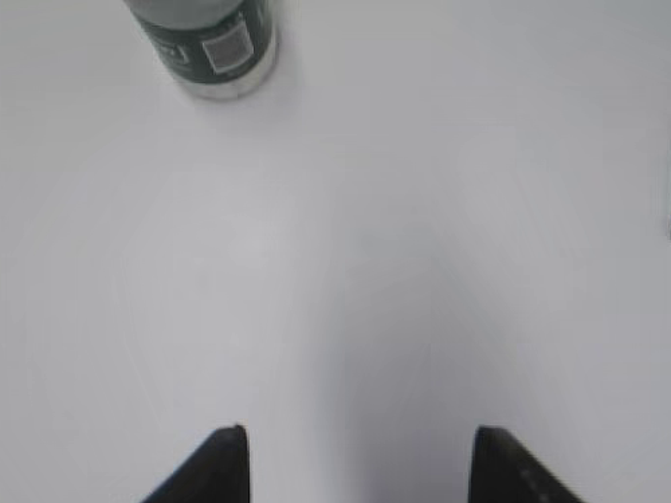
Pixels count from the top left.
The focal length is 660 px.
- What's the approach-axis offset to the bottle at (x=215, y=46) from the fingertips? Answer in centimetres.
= 20.6
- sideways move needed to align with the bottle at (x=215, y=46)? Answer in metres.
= left by 0.060
